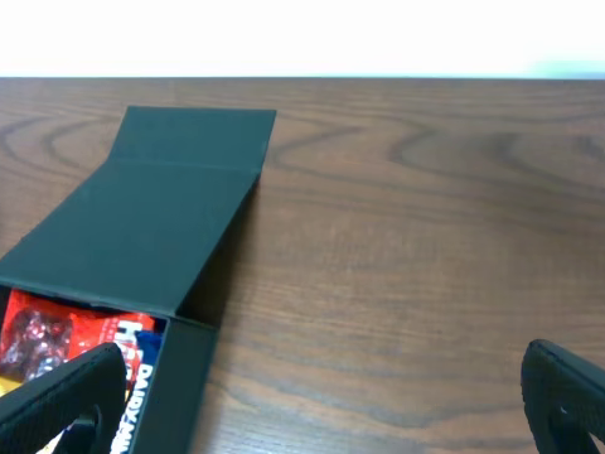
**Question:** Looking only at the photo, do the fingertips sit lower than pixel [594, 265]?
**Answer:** Yes.

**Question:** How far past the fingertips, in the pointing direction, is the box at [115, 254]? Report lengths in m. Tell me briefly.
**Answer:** Roughly 0.248 m ahead of the tips.

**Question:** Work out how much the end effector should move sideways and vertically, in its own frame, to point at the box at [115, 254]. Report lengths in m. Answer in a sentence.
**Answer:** Shift 0.183 m left and 0.104 m down.

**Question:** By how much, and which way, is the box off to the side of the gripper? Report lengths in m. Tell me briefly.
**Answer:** For the box: 0.183 m left.

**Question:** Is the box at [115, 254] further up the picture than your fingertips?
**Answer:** Yes.

